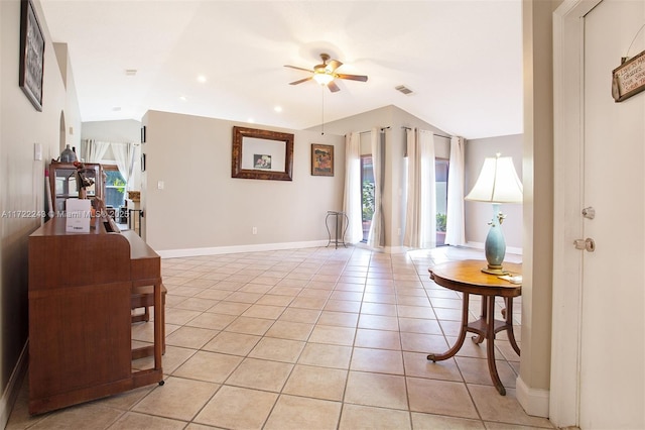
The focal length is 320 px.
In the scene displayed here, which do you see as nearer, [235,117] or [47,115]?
[47,115]

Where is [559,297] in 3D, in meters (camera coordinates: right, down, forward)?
(1.05, 0.36, 1.41)

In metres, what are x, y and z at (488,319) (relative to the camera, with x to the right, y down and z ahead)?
(0.94, 0.59, 1.81)

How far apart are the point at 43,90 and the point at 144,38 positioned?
2.10 m

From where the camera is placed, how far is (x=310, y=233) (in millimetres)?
6395

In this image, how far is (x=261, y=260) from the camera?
4.97m

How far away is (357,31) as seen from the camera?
3.88 metres

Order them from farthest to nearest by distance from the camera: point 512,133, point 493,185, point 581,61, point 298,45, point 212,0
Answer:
point 512,133
point 298,45
point 212,0
point 493,185
point 581,61

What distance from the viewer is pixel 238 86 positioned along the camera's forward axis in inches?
234

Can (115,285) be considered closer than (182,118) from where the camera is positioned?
Yes

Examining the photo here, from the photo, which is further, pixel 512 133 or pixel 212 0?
pixel 512 133

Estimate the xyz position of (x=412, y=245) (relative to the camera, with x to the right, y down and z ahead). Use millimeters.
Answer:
(1721, 587, 6059)

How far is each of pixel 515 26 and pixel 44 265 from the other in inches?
179

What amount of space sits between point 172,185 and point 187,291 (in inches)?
91.0

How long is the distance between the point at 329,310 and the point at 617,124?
2290mm

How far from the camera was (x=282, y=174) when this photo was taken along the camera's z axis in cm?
598

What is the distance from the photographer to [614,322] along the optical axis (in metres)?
1.18

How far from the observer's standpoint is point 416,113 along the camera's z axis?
6188 mm

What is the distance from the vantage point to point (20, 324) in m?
1.81

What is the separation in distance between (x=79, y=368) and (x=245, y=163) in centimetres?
448

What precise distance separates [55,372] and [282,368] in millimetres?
1067

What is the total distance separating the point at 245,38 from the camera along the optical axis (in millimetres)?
4277

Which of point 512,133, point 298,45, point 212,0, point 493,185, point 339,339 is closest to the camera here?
point 493,185
